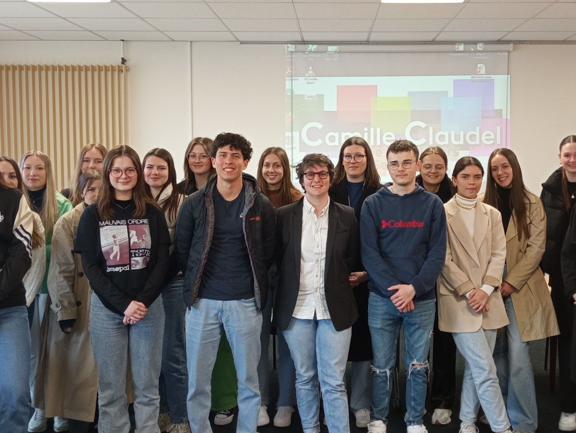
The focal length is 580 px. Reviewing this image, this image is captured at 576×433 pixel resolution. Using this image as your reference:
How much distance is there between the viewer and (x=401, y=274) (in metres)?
2.85

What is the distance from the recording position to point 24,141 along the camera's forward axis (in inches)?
261

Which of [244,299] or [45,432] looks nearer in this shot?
[244,299]

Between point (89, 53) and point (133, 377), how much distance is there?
463cm

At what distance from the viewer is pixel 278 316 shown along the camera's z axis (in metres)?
2.94

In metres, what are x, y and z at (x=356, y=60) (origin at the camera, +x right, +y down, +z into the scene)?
(0.77, -1.75, 6.37)

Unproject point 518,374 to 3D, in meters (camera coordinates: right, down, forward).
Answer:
(1.21, 0.84, 2.97)

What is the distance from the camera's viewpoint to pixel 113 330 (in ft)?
9.22

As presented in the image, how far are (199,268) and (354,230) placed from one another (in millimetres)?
788

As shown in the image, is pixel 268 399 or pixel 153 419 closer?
pixel 153 419

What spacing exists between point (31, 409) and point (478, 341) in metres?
2.24

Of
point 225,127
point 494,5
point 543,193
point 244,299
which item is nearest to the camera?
point 244,299

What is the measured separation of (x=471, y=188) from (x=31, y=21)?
4.55 m

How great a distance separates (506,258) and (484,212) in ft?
0.98

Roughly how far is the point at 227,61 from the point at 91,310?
4278mm

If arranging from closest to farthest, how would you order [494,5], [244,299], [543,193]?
[244,299] → [543,193] → [494,5]

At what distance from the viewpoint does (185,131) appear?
21.8 feet

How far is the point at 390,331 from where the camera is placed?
2947mm

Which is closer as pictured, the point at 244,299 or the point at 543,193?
the point at 244,299

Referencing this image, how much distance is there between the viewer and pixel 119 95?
21.5 ft

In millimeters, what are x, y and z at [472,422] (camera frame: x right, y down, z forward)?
(1002, 1114, 3083)

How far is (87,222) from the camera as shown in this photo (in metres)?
2.74

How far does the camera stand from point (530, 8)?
4738 mm
